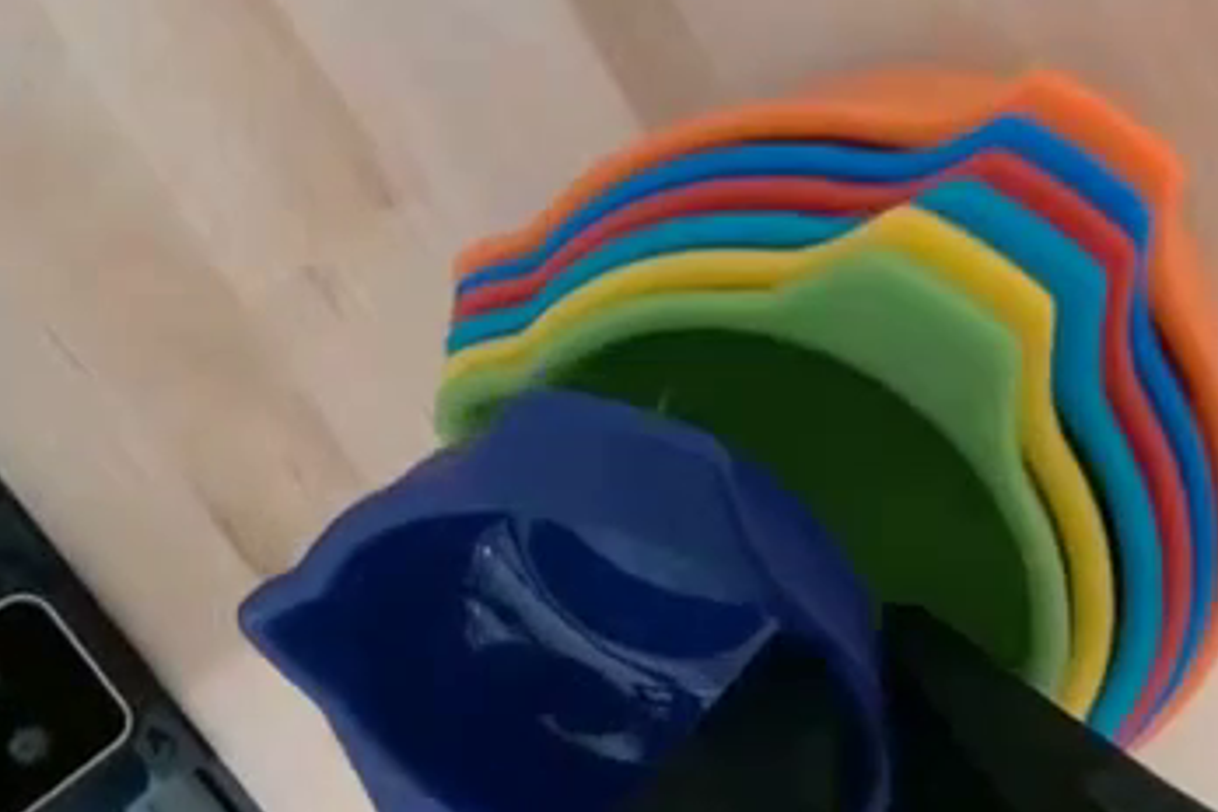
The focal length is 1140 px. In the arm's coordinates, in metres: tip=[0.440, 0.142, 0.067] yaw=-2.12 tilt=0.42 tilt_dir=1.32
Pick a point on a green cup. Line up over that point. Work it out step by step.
Green cup: pixel (855, 467)
Spot straight below the gripper: (1008, 390)
Offset right in the image ≈ -0.002 m
Offset up in the image ≈ 0.017 m (as if seen from straight overhead; perspective puts the point's pixel below the landing spot)
Image right, in the arm's axes = (cos(yaw), sin(yaw)) = (cos(-2.12), sin(-2.12)) = (-0.522, -0.853)
Image up, in the arm's axes = (-sin(yaw), cos(yaw)) = (0.853, -0.522)
Move = offset right × image right + offset up × image up = -0.002 × (-0.522, -0.853) + 0.017 × (0.853, -0.522) = (0.016, -0.007) m
Target = tip + move = (0.440, 0.142) + (0.016, -0.007) = (0.456, 0.135) m
Length of the move = √(0.016² + (-0.007)²) = 0.017 m
Already lined up (within 0.02 m)? 0.017 < 0.02, so yes
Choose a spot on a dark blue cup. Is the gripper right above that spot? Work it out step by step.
Dark blue cup: pixel (568, 631)
Spot straight below the gripper: (1008, 390)
Offset right in the image ≈ -0.029 m
Offset up in the image ≈ -0.002 m
Image right, in the arm's axes = (cos(yaw), sin(yaw)) = (cos(-2.12), sin(-2.12)) = (-0.522, -0.853)
Image up, in the arm's axes = (-sin(yaw), cos(yaw)) = (0.853, -0.522)
Move = offset right × image right + offset up × image up = -0.029 × (-0.522, -0.853) + (-0.002) × (0.853, -0.522) = (0.013, 0.026) m
Target = tip + move = (0.440, 0.142) + (0.013, 0.026) = (0.453, 0.168) m
Length of the move = √(0.013² + 0.026²) = 0.029 m
Lined up (within 0.02 m)? 0.029 ≥ 0.02, so no
